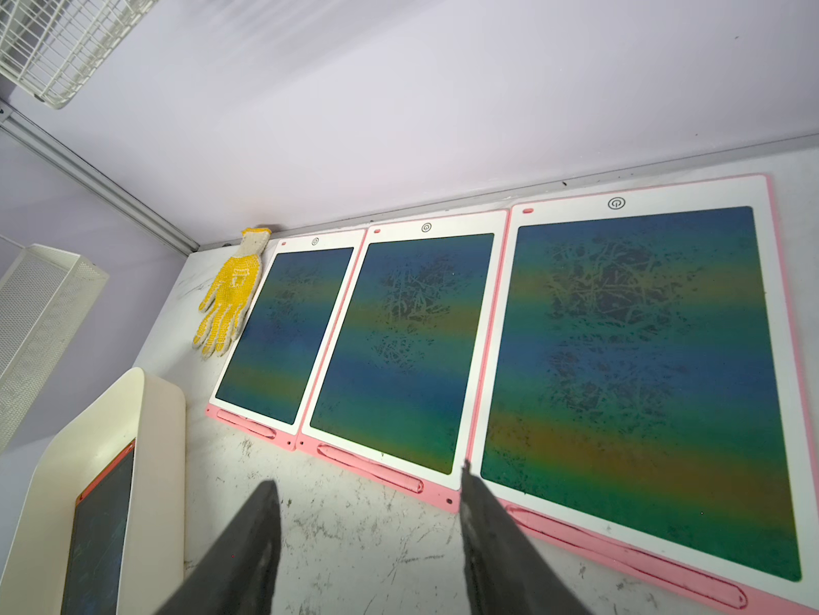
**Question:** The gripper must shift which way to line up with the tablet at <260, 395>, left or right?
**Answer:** The answer is left.

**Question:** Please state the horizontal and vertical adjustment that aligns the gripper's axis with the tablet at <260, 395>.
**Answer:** Shift 14.1 centimetres left and 22.0 centimetres down.

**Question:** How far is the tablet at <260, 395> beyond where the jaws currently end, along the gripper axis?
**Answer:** Around 29.3 centimetres forward.

